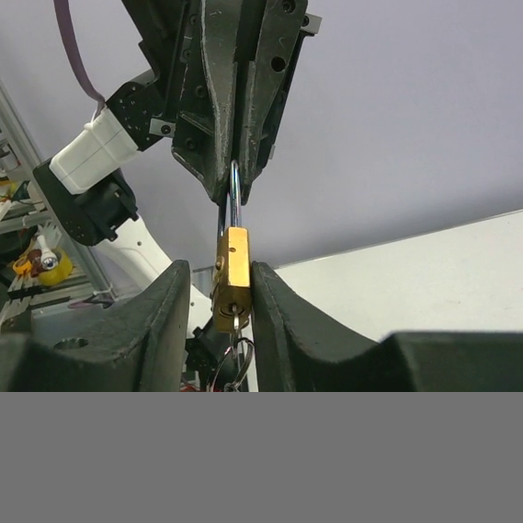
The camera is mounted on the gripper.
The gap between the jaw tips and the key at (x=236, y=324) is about 2 centimeters.
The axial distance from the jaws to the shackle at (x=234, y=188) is 4 centimeters.
